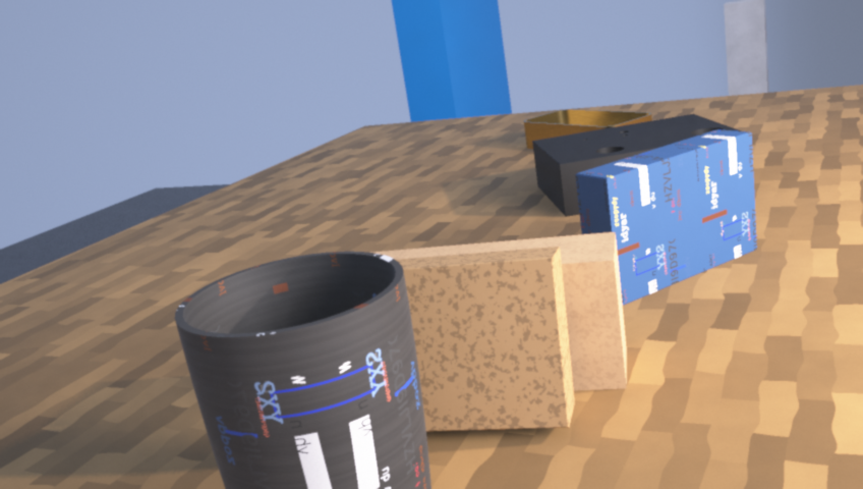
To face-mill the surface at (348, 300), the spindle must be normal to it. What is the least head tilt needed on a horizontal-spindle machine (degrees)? Approx. 1°.
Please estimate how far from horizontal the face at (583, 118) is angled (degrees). Approx. 90°.
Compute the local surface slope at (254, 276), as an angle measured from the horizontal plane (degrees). Approx. 90°.
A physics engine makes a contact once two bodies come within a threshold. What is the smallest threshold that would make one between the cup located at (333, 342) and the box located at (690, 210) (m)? Approx. 0.21 m.
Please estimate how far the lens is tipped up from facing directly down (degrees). Approx. 73°.
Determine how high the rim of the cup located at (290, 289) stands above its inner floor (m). Approx. 0.10 m.
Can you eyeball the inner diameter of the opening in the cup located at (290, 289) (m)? Approx. 0.08 m.
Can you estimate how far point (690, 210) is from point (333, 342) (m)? Approx. 0.34 m.
